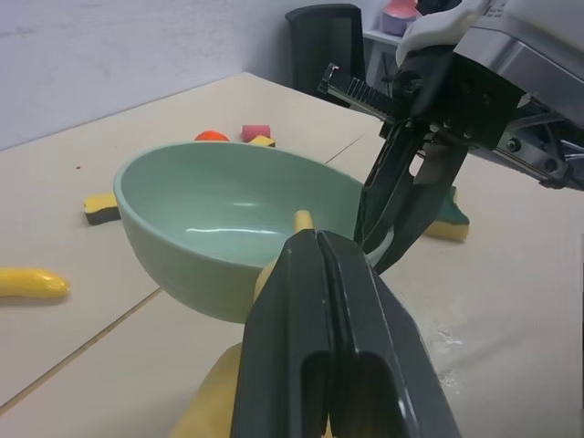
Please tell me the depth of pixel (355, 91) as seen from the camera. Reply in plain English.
Pixel (355, 91) lies at roughly 15.5 cm from the camera.
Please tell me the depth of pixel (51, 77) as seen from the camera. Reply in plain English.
Pixel (51, 77) lies at roughly 55.5 cm from the camera.
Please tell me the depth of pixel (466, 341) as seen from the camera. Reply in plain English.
Pixel (466, 341) lies at roughly 34.8 cm from the camera.
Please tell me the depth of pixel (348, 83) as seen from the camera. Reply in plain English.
Pixel (348, 83) lies at roughly 15.4 cm from the camera.
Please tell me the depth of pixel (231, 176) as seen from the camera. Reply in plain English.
Pixel (231, 176) lies at roughly 21.8 cm from the camera.
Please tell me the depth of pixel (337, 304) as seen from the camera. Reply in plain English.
Pixel (337, 304) lies at roughly 6.3 cm from the camera.
